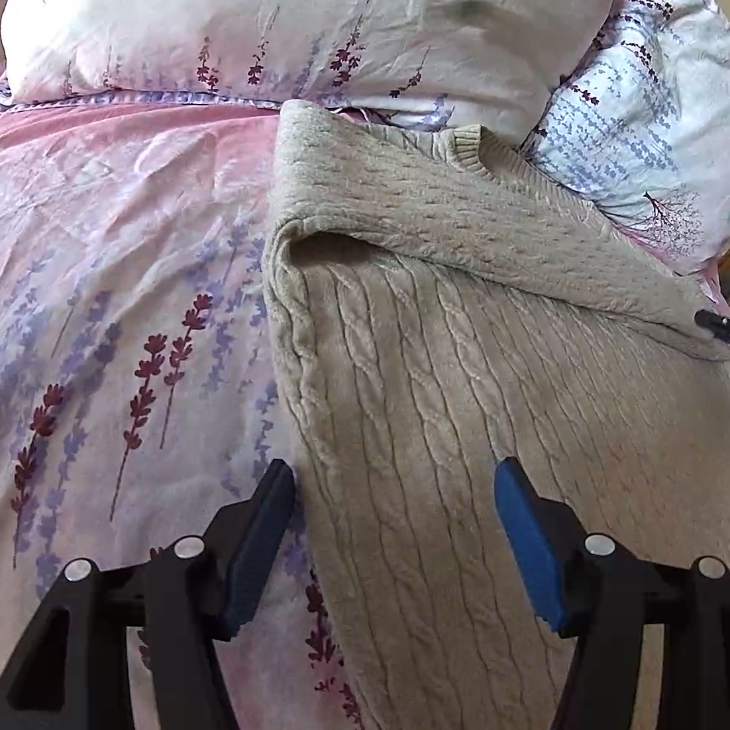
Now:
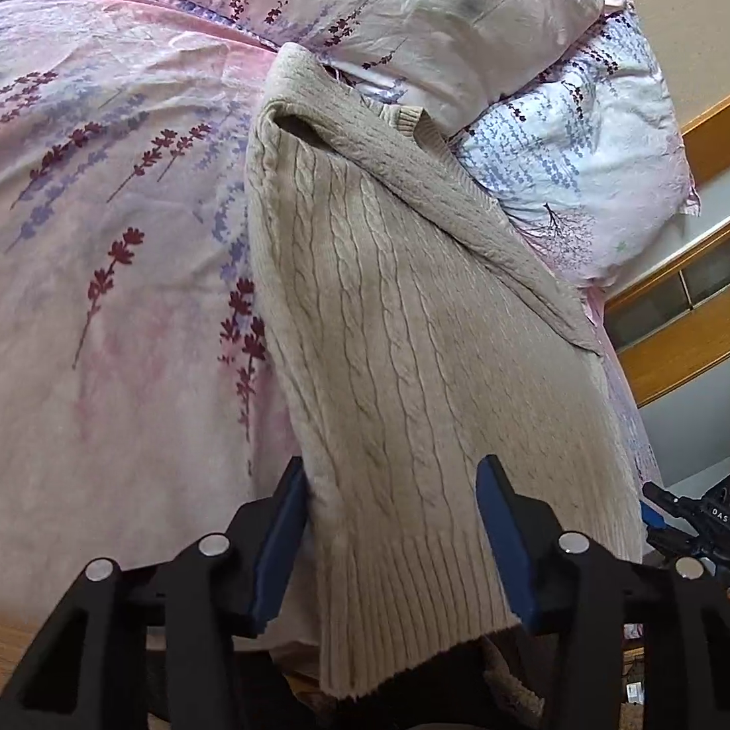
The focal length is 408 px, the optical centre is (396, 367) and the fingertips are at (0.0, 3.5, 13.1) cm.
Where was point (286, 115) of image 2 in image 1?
[307, 237]
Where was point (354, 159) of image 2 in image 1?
[421, 258]
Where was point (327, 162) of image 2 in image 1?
[385, 288]
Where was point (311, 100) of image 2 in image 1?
[337, 188]
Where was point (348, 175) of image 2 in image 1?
[417, 293]
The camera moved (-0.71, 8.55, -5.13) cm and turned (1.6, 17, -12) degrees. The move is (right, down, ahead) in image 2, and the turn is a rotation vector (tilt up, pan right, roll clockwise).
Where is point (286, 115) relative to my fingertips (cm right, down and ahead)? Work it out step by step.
In image 1: (307, 237)
Lens distortion: too large to triangulate
Depth by eye ~ 20.0 cm
Right of the camera ~ -6.5 cm
Down from the camera ~ -14.8 cm
Offset = (right, down, depth) - fingertips = (-6.5, -14.8, 20.0) - (0.0, 3.5, 13.1) = (-6.5, -18.3, 6.9) cm
Would the fingertips close on that exact spot? no
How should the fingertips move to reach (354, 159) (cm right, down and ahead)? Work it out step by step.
In image 1: (421, 258)
Lens distortion: too large to triangulate
Depth by eye ~ 24.1 cm
Right of the camera ~ -2.8 cm
Down from the camera ~ -13.6 cm
Offset = (right, down, depth) - fingertips = (-2.8, -13.6, 24.1) - (0.0, 3.5, 13.1) = (-2.8, -17.1, 11.0) cm
Would the fingertips close on that exact spot? no
